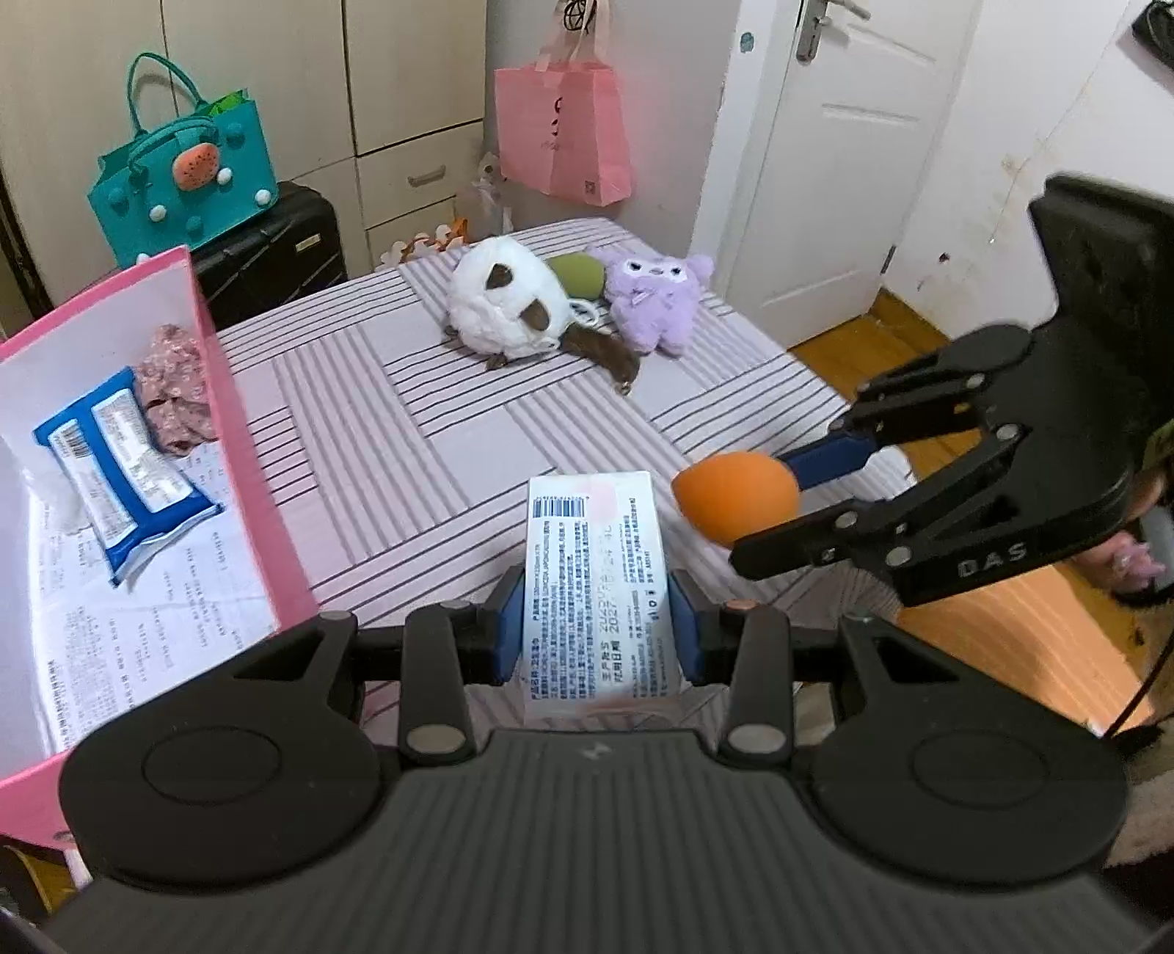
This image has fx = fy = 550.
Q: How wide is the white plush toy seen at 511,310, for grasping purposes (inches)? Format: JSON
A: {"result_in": 3.4}
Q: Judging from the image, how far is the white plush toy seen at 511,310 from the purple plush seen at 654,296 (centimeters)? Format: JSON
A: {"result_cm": 10.8}
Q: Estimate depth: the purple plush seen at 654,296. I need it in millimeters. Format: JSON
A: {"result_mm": 378}
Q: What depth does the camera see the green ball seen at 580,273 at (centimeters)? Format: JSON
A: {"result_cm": 39.4}
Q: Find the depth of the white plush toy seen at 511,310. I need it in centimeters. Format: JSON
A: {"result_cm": 32.9}
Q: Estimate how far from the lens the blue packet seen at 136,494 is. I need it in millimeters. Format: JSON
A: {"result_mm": 232}
